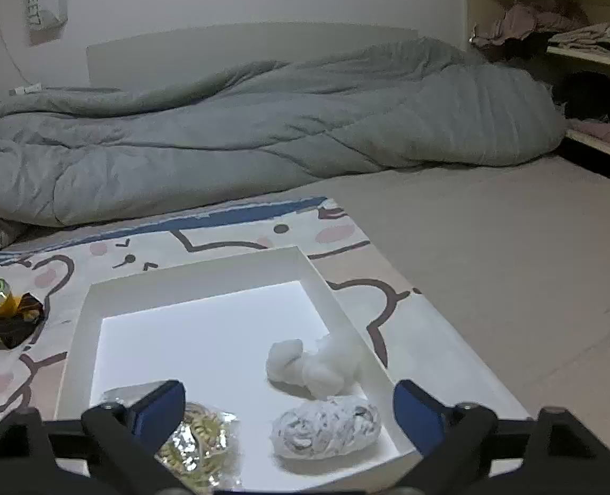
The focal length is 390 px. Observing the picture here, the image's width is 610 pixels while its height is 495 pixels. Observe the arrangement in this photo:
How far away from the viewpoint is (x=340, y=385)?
12.93 inches

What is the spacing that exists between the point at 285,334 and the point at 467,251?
0.336 metres

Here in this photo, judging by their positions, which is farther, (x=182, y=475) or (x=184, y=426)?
(x=184, y=426)

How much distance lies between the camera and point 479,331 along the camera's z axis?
0.423 m

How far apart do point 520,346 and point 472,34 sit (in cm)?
143.3

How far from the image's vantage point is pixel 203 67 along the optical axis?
46.42 inches

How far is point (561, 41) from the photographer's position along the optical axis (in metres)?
0.965

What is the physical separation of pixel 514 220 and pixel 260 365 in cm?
56.7

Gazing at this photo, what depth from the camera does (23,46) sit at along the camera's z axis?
3.149ft

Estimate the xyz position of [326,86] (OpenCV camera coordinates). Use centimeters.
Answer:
(6.2, -45.9, 105.4)

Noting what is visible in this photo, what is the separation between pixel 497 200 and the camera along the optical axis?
2.519 ft

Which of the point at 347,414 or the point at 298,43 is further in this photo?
the point at 298,43

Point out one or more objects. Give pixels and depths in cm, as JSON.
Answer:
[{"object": "white fluffy wad", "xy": [317, 365], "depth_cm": 33.2}, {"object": "grey duvet", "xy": [232, 121], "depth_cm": 85.6}, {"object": "dark strap", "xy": [11, 312], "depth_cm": 41.1}, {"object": "white tray", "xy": [200, 272], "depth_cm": 47.7}]

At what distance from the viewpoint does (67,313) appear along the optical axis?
1.524ft

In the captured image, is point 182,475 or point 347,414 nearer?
point 182,475

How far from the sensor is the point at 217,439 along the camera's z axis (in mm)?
263

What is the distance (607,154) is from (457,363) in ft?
3.397

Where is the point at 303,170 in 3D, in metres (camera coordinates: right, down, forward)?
(-0.004, -0.169, 0.861)
